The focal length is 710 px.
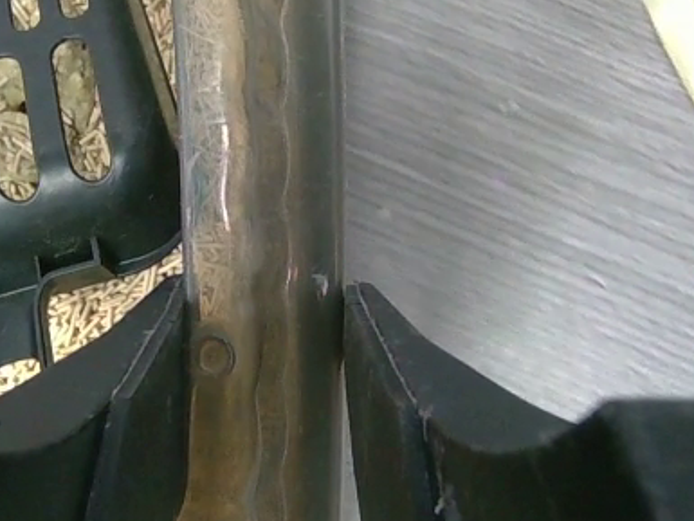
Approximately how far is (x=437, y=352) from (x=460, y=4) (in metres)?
0.143

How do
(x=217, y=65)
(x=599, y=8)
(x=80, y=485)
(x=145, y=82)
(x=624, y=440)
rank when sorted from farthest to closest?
(x=599, y=8) → (x=145, y=82) → (x=217, y=65) → (x=80, y=485) → (x=624, y=440)

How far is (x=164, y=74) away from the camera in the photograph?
0.163 m

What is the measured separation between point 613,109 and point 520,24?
0.122 ft

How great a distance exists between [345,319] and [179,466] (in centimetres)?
4.0

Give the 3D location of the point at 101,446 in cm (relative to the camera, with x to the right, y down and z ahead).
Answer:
(-2.6, 1.9, 7.3)

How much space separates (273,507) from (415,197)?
0.111m

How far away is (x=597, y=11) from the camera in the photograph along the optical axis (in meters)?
0.212

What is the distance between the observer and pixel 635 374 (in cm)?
21.6

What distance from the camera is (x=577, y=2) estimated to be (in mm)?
212

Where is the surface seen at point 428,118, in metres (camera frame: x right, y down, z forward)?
(0.024, -0.043, 0.214)

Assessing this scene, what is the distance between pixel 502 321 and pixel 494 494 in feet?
0.551

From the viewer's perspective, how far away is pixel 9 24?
0.153 meters

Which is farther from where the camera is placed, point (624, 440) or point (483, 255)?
point (483, 255)

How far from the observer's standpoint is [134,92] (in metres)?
0.152

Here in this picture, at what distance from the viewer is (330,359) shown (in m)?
0.137

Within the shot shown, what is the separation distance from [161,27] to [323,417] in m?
0.117

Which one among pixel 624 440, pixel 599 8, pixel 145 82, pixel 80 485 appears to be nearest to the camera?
pixel 624 440

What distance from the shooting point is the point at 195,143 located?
0.126 metres

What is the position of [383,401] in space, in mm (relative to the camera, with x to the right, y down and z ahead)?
(5, 18, 96)

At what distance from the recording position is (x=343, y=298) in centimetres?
14.3

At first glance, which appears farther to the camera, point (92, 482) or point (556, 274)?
point (556, 274)

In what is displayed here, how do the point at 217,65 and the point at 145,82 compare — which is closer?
the point at 217,65
